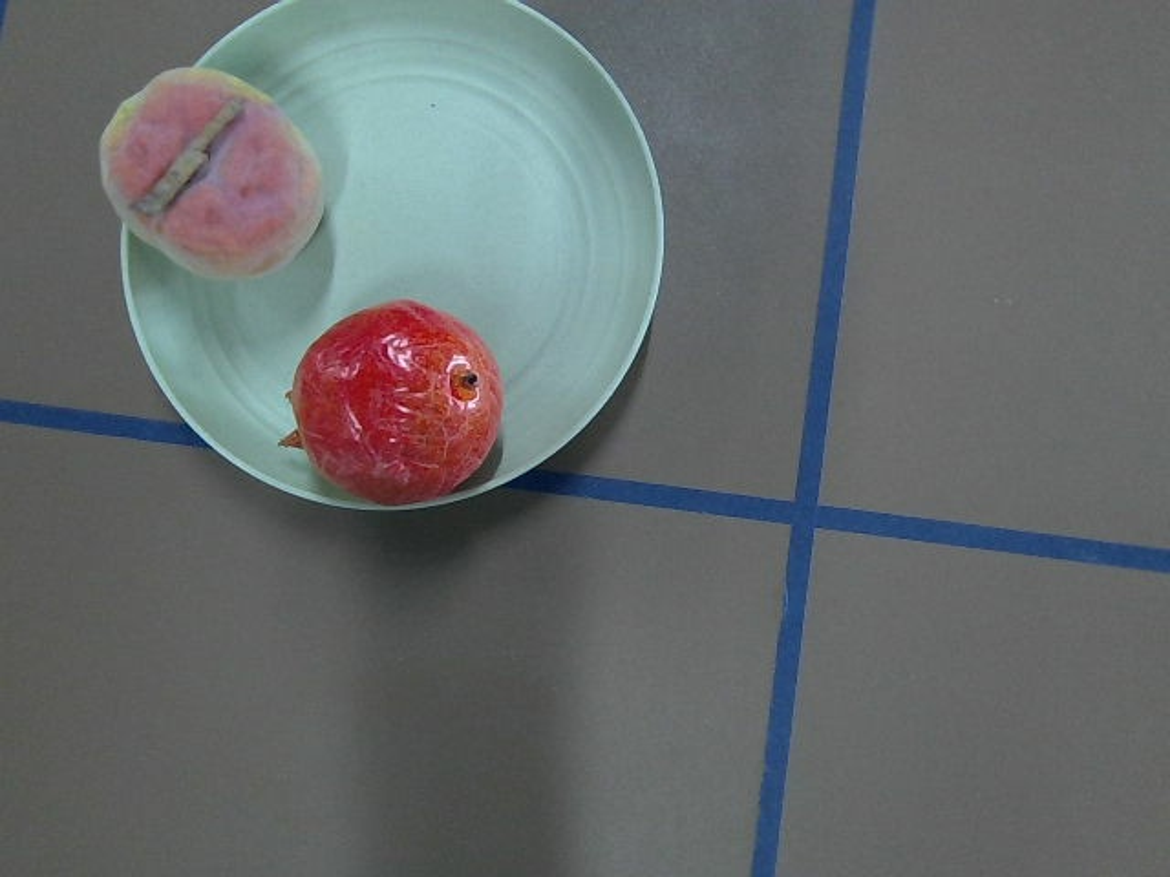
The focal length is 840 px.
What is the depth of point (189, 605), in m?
0.379
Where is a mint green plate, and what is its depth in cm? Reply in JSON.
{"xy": [494, 196], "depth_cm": 38.4}
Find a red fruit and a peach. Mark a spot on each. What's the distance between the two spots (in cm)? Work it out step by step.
Red fruit: pixel (395, 397), depth ≈ 30.5 cm
Peach: pixel (209, 172), depth ≈ 31.6 cm
Offset across the image ≈ 11.2 cm
Depth offset = 31.6 − 30.5 = 1.1 cm
Total distance = √(offset across the image² + depth offset²) = √(11.2² + 1.1²) = 11.3 cm
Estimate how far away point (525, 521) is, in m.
0.378
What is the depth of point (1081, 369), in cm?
37.7
